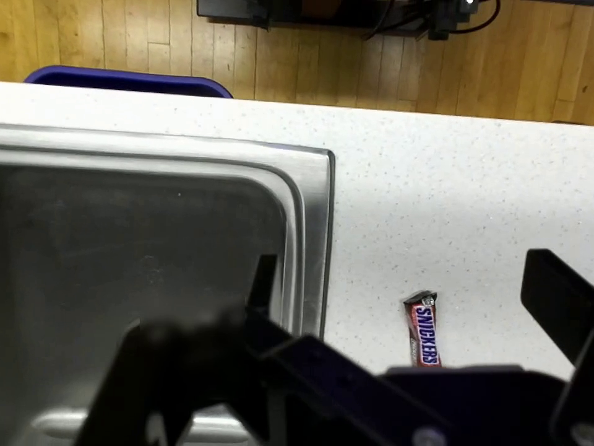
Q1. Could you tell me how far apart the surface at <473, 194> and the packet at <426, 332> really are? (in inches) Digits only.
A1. 6.3

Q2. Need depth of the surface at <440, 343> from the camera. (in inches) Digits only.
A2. 20.6

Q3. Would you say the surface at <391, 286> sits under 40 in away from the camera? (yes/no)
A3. Yes

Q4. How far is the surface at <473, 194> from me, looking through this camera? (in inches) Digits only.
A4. 18.8

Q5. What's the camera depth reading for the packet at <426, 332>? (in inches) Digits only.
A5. 19.4

